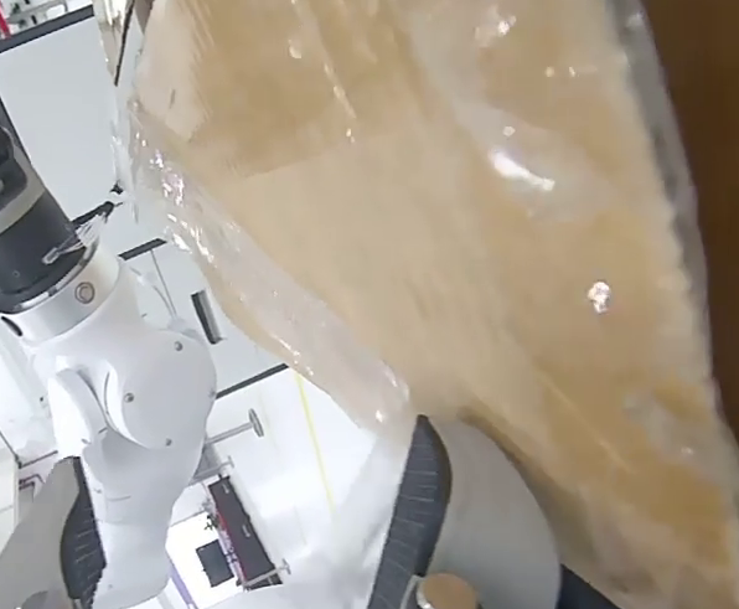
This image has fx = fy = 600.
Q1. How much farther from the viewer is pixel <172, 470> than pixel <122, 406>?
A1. Estimated 3 inches.

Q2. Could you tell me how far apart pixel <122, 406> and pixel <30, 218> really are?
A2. About 5 inches apart.

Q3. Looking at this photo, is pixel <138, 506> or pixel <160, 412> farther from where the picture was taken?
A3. Pixel <138, 506>, by depth.

